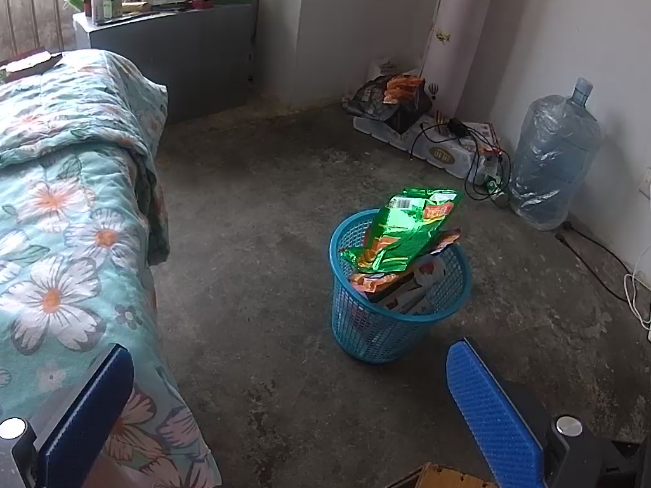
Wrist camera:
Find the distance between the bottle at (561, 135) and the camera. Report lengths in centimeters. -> 89.9 centimeters
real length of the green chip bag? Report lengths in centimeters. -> 18.0 centimeters
